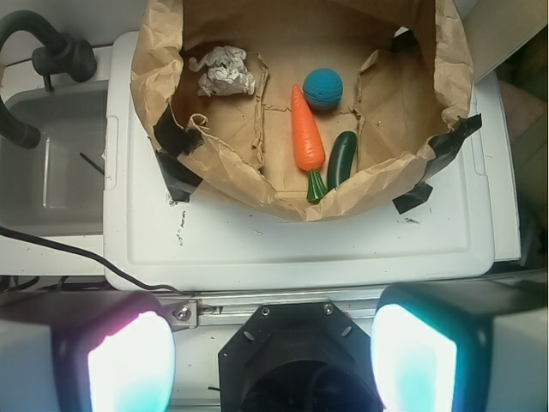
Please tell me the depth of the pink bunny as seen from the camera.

I don't see a pink bunny.

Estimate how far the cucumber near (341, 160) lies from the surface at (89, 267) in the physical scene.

0.291m

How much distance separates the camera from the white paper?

0.265m

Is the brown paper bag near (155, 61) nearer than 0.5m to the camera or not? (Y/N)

Y

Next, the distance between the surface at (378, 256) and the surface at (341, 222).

0.051m

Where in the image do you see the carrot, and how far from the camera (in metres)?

(306, 129), 0.285m

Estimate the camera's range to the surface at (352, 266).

0.289m

